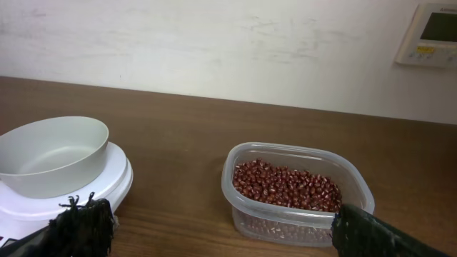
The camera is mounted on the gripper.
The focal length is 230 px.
how much do i slide the jaws over and up or down so they're lined up on the scale at [27, 213]
=> The move is 20.7 cm left and 10.9 cm down.
From the tips of the fingers, how far forward along the approach axis is the bowl at [53, 154]?
=> The bowl at [53, 154]: 19.3 cm.
Would a 20 cm advance of the TCP along its approach vector fall short of the scale at [27, 213]? Answer yes or no.
=> no
Which way, and how far, should the hand shift sideways to be centered on the bowl at [53, 154]?
=> 23.5 cm left to line up with the bowl at [53, 154].
